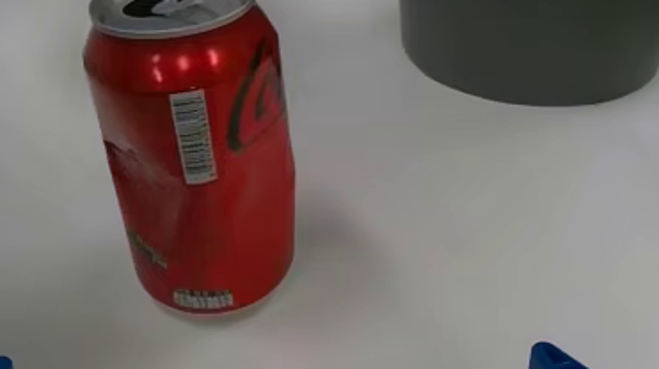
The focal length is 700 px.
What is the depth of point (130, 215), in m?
0.27
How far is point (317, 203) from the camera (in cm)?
34.7
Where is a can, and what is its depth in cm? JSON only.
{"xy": [189, 96], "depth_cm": 22.2}
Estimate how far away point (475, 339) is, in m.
0.28
